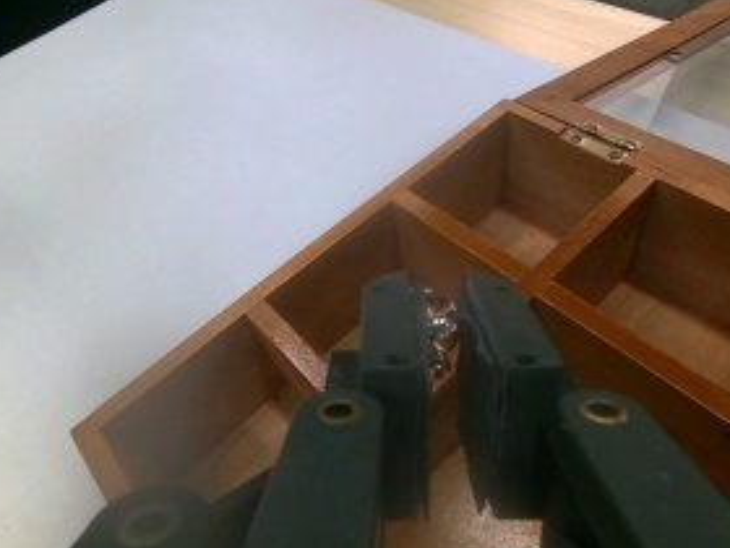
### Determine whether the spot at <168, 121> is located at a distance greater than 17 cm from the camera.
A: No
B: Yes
B

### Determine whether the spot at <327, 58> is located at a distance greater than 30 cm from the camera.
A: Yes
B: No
A

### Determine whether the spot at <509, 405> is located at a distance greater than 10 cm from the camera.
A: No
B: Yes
A

